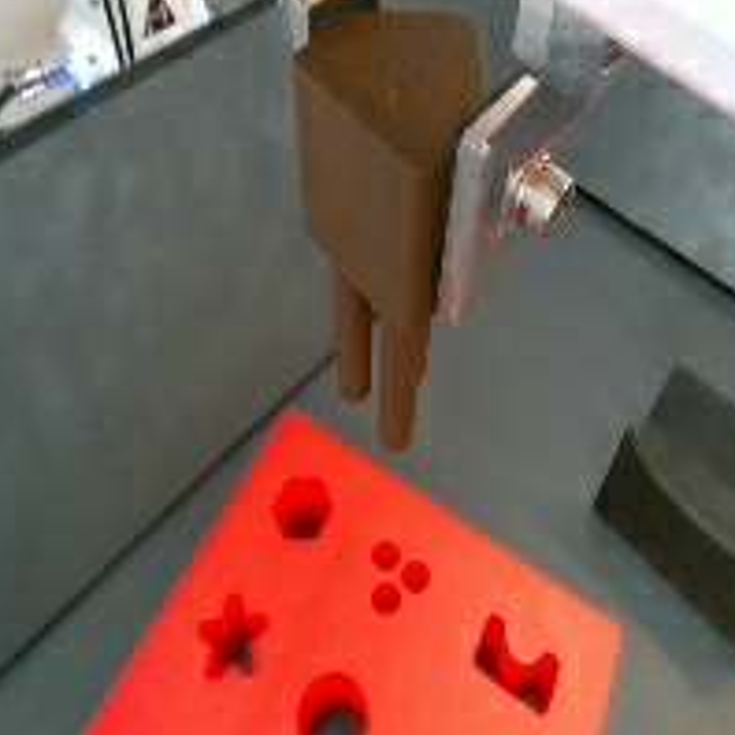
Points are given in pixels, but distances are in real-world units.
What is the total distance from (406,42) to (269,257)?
33.8 cm

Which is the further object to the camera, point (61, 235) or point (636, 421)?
point (636, 421)

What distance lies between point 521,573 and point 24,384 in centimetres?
32.3

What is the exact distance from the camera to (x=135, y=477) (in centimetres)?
40.7

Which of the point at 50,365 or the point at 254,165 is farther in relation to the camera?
the point at 254,165

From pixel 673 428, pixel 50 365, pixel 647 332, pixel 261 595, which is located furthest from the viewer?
pixel 647 332

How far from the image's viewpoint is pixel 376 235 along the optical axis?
125 millimetres

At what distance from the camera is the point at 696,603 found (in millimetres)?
386

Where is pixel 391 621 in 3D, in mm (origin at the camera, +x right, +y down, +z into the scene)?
(14, 108, 335)

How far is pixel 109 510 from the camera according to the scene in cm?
39.8

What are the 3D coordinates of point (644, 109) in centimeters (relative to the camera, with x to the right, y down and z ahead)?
(26.8, -18.8, 55.5)

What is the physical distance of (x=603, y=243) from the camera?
0.558 metres

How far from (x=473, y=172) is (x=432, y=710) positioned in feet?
0.872

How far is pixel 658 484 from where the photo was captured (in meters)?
0.365

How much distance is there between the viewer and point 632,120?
0.559 metres

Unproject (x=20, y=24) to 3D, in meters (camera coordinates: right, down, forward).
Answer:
(-0.469, -0.349, 0.757)

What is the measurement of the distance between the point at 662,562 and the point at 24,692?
41.7 cm

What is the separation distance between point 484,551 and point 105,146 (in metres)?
0.321

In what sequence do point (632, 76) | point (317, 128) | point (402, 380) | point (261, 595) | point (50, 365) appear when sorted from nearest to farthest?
1. point (317, 128)
2. point (402, 380)
3. point (261, 595)
4. point (50, 365)
5. point (632, 76)

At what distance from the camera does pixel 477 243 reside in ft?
0.366

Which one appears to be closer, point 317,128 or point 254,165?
point 317,128

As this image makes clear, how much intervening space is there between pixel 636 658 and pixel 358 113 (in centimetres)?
35.5

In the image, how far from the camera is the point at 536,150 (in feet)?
0.327
